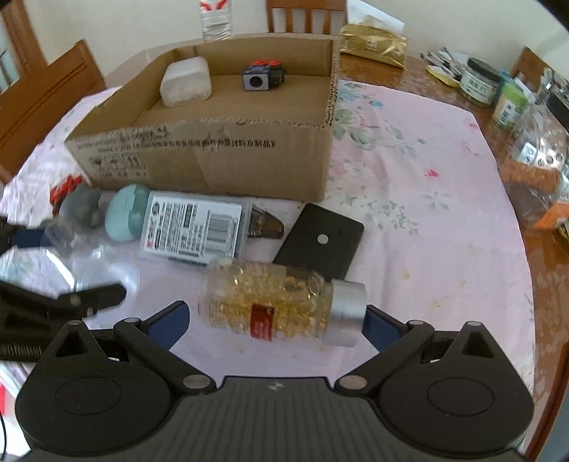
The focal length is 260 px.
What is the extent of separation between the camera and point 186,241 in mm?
188

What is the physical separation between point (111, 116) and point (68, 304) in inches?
9.42

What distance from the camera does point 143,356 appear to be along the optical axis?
6.3 cm

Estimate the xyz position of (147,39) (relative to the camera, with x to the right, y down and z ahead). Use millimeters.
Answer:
(-715, -1136, 1015)

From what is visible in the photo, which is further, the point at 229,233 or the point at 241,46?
the point at 241,46

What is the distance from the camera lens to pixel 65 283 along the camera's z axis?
0.191 m

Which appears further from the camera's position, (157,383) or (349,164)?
(349,164)

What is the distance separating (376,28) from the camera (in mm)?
347

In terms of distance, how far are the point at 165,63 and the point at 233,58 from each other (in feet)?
0.335

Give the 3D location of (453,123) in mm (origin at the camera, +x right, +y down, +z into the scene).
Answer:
(251, -170, 282)

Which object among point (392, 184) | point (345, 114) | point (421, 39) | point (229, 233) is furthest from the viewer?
point (421, 39)

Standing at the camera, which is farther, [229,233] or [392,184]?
[392,184]

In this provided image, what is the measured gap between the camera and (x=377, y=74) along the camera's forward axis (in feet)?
1.173

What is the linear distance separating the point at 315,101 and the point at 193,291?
9.82 inches

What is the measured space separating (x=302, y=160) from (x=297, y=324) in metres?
0.107

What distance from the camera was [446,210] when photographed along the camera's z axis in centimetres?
20.8

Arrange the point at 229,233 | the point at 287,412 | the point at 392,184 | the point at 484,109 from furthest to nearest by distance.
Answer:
the point at 484,109 > the point at 392,184 > the point at 229,233 > the point at 287,412

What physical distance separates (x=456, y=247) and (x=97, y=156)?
331mm

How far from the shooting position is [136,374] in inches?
2.11

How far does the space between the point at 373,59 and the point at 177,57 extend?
0.350 m

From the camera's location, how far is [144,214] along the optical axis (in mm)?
204

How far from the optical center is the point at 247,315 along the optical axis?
13.6cm

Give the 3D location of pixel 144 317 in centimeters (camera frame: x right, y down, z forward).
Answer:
(-9.7, 5.5, 17.5)
